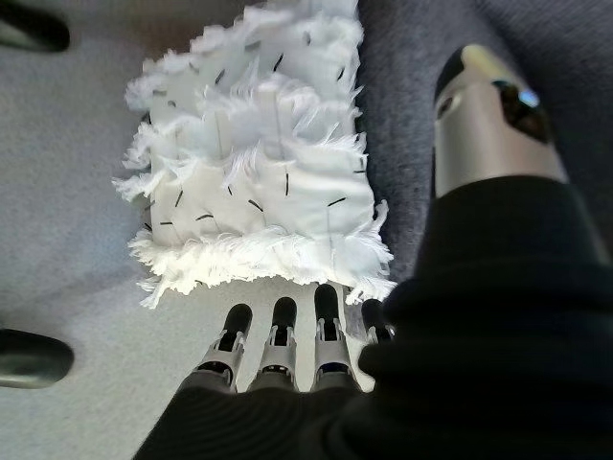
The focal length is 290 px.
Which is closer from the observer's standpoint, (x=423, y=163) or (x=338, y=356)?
(x=338, y=356)

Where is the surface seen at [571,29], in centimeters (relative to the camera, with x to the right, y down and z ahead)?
(49.7, -38.6, 53.6)

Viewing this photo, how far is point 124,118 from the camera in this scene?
19.99 inches

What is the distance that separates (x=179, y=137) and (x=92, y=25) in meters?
0.32

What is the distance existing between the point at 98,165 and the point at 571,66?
92.1 cm

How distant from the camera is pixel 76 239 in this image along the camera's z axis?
0.45 metres

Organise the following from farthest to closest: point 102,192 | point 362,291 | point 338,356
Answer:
1. point 102,192
2. point 362,291
3. point 338,356

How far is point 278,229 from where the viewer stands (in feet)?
1.13

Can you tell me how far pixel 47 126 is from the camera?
44.5cm

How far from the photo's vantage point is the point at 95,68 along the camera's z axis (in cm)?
49.1

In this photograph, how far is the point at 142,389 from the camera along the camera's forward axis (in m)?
0.47

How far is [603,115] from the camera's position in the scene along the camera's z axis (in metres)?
0.62

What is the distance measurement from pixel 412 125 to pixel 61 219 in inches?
20.39

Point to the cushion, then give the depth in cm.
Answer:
(260, 163), 34.0 cm

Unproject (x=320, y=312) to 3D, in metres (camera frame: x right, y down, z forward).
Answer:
(0.008, 0.038, 0.145)

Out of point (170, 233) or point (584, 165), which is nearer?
point (170, 233)

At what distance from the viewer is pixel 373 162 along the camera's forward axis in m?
0.38

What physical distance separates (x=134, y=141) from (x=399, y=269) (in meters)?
0.47
